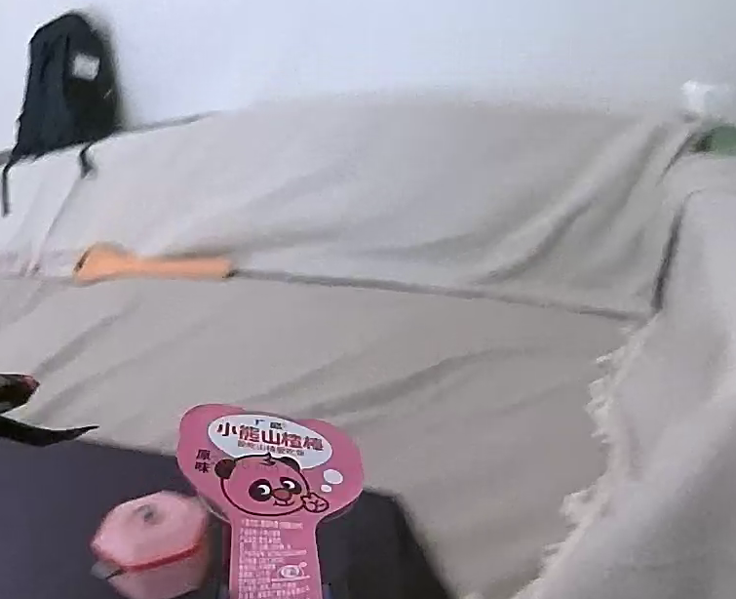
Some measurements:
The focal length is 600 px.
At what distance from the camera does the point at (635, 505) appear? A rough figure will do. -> 25 centimeters
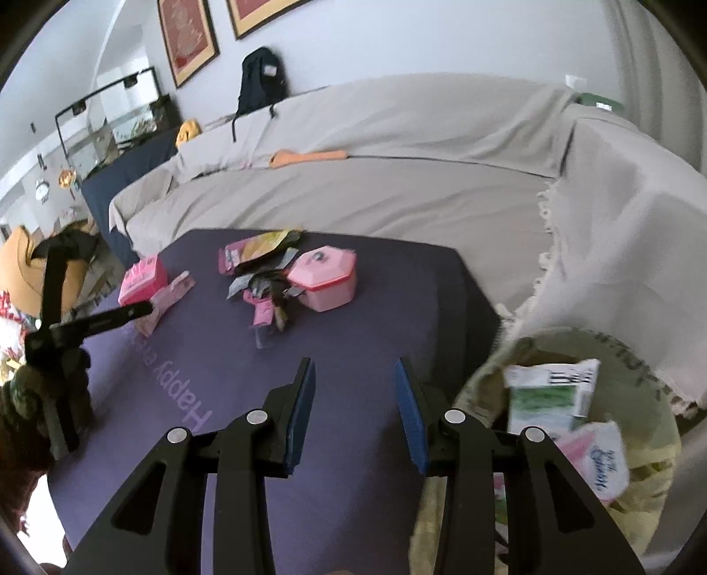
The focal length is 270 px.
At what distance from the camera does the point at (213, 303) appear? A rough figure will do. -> 31 centimeters
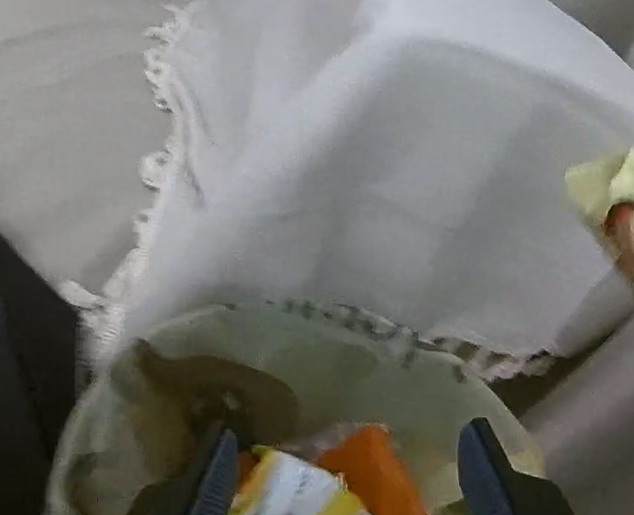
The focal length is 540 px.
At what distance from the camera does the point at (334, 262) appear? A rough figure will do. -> 28 centimeters
